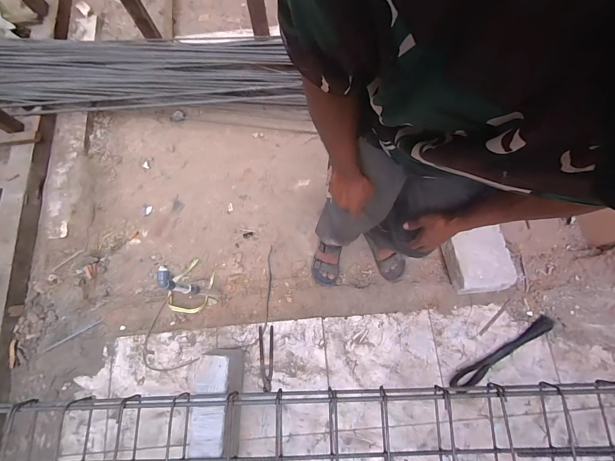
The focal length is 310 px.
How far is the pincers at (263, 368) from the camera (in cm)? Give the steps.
Opposite edges: (262, 327), (264, 392)
Physical size ≈ 23.6 cm
Apparent size = sqrt((264 - 262)^2 + (392 - 327)^2) = 65 px
Depth = focal length * physical size / apparent size = 310 * 23.6 / 65 = 112.6 cm
